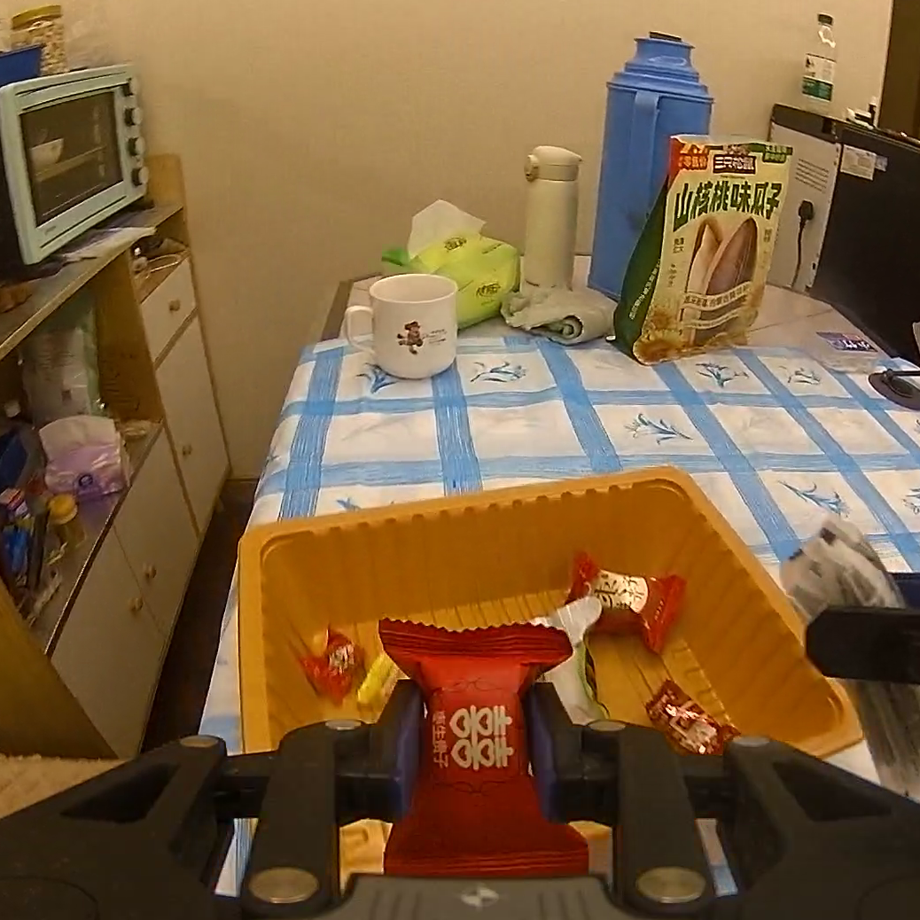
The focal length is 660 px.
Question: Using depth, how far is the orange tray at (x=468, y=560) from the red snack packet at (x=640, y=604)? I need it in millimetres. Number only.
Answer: 104

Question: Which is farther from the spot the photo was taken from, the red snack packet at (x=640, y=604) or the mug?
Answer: mug

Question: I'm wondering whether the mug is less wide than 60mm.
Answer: Nope

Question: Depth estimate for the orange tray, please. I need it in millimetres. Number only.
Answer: 393

